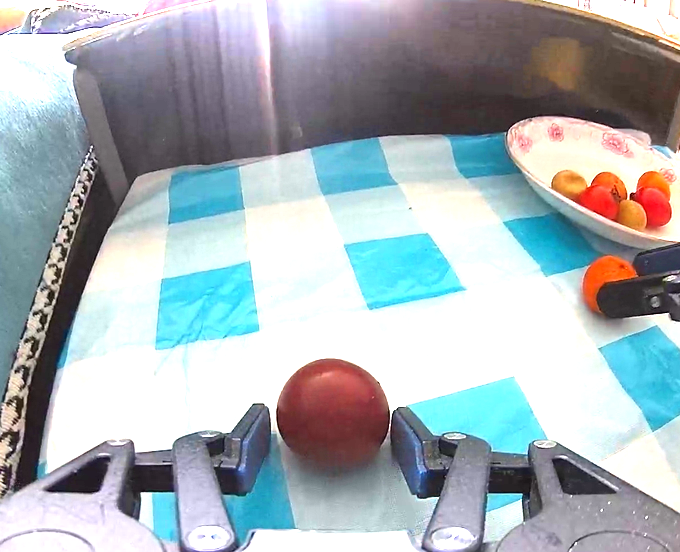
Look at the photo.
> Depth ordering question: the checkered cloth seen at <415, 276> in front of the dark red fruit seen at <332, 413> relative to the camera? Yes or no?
No
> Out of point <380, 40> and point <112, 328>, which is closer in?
point <112, 328>
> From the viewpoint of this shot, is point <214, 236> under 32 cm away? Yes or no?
Yes
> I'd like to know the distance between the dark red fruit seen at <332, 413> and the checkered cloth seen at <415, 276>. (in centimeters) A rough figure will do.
12
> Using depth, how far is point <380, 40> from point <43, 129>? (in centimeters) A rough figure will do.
24
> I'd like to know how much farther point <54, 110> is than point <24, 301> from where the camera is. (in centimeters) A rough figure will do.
5
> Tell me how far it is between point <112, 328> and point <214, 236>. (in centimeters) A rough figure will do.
9
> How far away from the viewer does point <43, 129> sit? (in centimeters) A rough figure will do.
20
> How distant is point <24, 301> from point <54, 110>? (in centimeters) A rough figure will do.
14
